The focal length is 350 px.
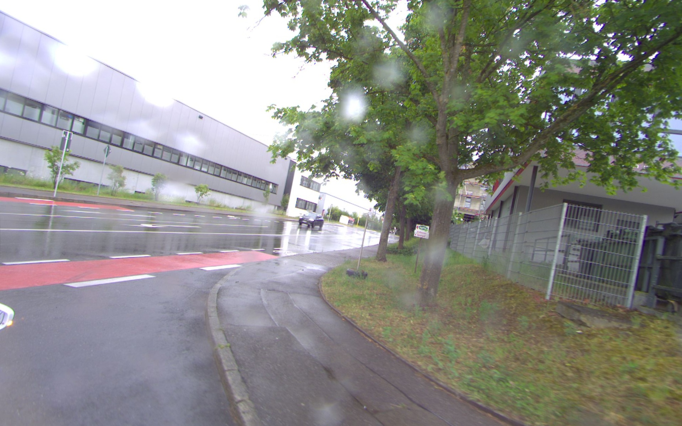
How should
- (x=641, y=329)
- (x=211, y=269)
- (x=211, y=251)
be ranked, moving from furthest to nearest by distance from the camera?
(x=211, y=251)
(x=211, y=269)
(x=641, y=329)

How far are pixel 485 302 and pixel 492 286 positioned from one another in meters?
2.03

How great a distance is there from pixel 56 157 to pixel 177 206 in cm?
808

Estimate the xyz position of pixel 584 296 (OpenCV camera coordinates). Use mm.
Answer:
(4223, 1249, 6131)

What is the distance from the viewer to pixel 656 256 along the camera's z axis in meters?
5.05

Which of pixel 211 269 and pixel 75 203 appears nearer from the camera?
pixel 211 269

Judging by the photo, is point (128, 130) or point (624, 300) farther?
point (128, 130)

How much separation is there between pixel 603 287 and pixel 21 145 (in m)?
32.6

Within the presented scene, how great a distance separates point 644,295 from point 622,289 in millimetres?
353

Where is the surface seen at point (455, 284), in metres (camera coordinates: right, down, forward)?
(2.87, 1.52, 8.86)

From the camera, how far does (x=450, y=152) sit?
651 centimetres

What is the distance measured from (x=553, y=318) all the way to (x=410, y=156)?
3.06 m

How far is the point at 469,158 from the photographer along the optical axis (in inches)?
252

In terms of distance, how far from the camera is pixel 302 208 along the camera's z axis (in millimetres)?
61812

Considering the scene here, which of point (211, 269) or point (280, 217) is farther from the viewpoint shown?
point (280, 217)

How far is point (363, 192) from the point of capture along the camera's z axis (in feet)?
55.6

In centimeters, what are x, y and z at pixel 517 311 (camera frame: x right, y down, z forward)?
(276, 135, 554)

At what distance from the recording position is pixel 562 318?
4.83 meters

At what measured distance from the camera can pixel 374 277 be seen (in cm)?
1034

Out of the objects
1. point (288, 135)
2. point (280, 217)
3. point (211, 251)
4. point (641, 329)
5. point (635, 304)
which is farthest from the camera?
point (280, 217)

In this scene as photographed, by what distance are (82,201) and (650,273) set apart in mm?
22293

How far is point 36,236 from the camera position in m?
8.66

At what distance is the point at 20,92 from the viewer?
23.3m
